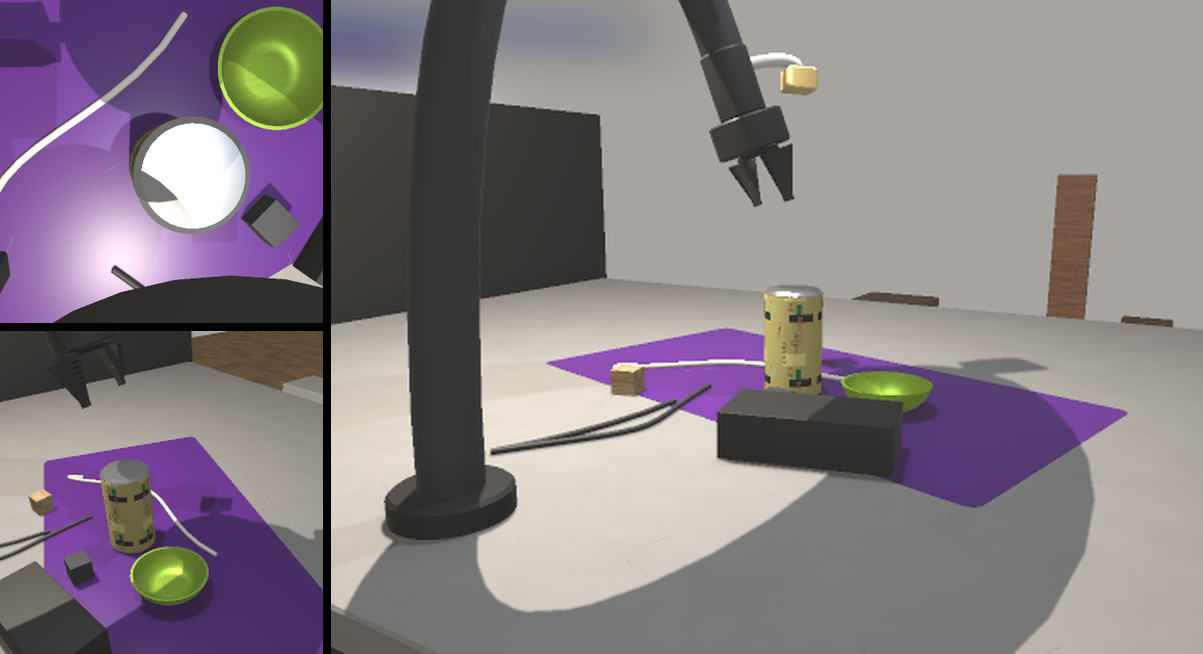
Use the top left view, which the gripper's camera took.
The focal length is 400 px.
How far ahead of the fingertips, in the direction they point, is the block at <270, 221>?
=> 177 millimetres
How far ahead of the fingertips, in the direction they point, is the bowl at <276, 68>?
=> 242 millimetres
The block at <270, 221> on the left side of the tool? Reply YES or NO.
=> NO
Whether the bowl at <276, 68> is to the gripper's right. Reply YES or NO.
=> YES
